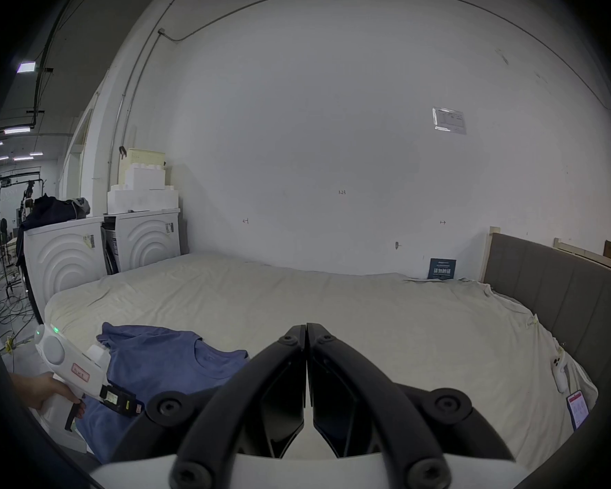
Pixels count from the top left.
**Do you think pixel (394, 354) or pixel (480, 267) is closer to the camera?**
Pixel (394, 354)

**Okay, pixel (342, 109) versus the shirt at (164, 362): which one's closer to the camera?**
The shirt at (164, 362)

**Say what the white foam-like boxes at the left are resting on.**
The white boxes are on top of a white appliance-like unit with a round, swirled front.

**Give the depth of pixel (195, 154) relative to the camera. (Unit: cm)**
133.3 cm

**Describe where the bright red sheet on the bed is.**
The sheet covering the bed is a pale cream colour, not bright red.

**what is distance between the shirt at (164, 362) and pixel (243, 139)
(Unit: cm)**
132.3 cm

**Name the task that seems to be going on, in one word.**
Folding

